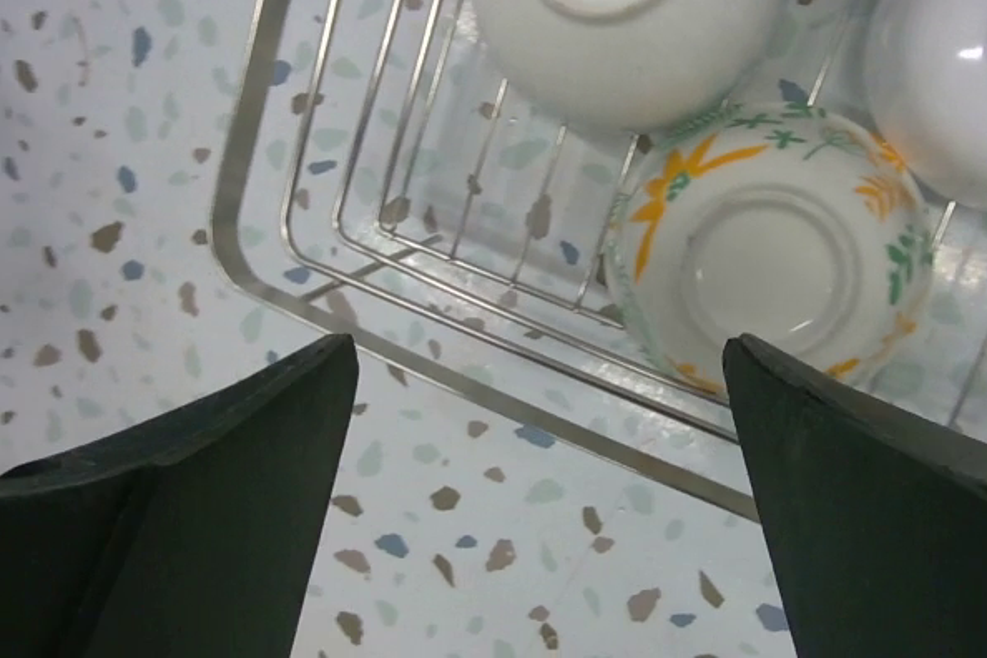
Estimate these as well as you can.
Could you estimate how far the upturned floral bowl seen at x=771, y=251 is from the fingertips of the gripper? No need to be exact. Reply in plain English. Answer: Straight-line range from the fingertips to the upturned floral bowl seen at x=771, y=251: 10 cm.
